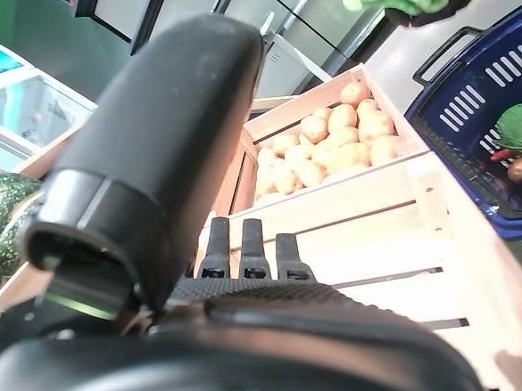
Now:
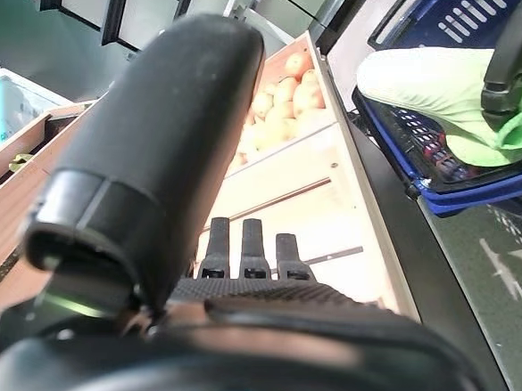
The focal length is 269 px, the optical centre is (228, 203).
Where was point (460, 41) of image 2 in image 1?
[504, 85]
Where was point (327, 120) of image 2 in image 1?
[418, 147]
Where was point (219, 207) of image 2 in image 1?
[288, 219]
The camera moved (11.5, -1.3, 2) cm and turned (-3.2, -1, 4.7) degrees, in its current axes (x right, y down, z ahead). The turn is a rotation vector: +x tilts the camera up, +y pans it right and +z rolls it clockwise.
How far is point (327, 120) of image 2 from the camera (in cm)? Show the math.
In image 1: (418, 147)
Lens distortion: small
With the camera's turn undone = (418, 147) rotated by (3.2, 1, -4.7) degrees = (422, 114)
Shift in x = 422 − 327 = 95 px
Pixels from centre = 422 − 228 = 194 px
Depth = (focal length × move right − pixels from centre × move ahead) / shift = (269 × 11.5 − 194 × 2) / 95 = (3093.5 − 388) / 95 = 2705.5 / 95 = 28.5 cm
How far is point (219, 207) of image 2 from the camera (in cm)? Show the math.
In image 1: (288, 219)
Lens distortion: small
With the camera's turn undone = (288, 219) rotated by (3.2, 1, -4.7) degrees = (293, 199)
Shift in x = 293 − 219 = 74 px
Pixels from centre = 293 − 228 = 65 px
Depth = (focal length × move right − pixels from centre × move ahead) / shift = (269 × 11.5 − 65 × 2) / 74 = (3093.5 − 130) / 74 = 2963.5 / 74 = 40.0 cm
